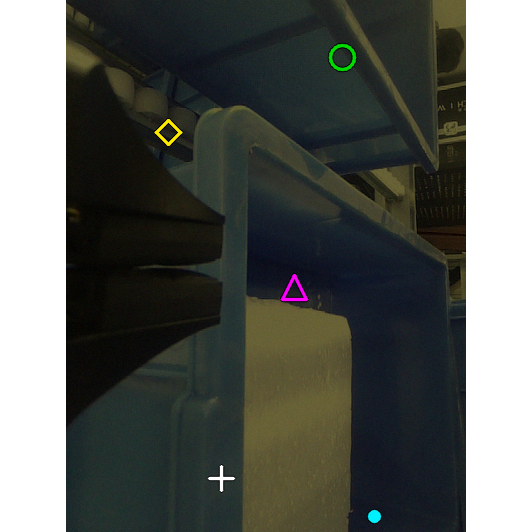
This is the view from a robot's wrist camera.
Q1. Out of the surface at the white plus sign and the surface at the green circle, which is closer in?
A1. surface at the white plus sign

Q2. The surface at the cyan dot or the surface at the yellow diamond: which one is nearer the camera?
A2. surface at the yellow diamond

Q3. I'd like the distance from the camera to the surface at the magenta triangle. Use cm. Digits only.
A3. 52.4

